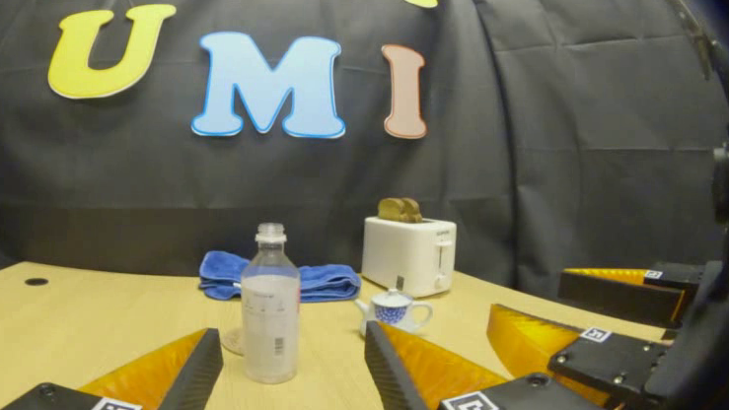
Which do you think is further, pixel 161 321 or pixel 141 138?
pixel 141 138

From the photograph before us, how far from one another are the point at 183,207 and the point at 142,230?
0.399 ft

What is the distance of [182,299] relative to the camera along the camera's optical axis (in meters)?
0.510

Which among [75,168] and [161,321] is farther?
[75,168]

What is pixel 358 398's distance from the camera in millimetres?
292

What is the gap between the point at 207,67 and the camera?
2.071 ft

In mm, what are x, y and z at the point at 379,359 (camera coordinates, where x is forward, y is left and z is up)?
(122, -10, -75)

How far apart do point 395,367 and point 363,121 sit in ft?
2.502

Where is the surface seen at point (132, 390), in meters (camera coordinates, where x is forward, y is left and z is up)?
(0.067, 0.072, -0.075)

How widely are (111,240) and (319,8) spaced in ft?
3.010

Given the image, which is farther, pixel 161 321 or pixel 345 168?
pixel 345 168

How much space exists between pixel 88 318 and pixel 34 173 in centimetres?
50.2

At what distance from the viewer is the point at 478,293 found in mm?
660

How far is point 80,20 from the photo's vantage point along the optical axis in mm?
461

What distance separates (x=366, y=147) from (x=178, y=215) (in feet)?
1.650

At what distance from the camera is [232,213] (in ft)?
2.196

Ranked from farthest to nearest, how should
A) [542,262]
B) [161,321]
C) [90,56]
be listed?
[542,262], [90,56], [161,321]

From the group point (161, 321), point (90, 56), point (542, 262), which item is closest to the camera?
point (161, 321)

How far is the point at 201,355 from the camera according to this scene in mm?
104

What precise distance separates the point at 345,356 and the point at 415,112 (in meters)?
0.739

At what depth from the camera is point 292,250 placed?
0.730m

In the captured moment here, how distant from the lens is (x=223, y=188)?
659mm

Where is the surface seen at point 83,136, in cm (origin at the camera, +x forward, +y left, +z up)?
(51.1, 65.7, 18.6)
